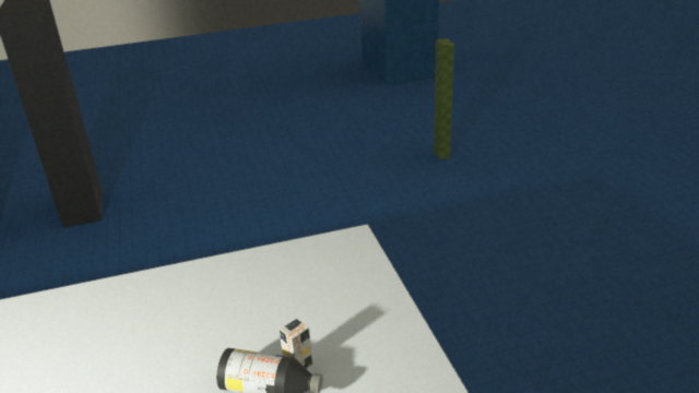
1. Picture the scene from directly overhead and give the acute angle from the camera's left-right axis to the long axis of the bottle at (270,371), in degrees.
14
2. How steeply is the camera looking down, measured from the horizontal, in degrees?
31
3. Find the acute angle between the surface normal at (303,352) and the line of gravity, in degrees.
90
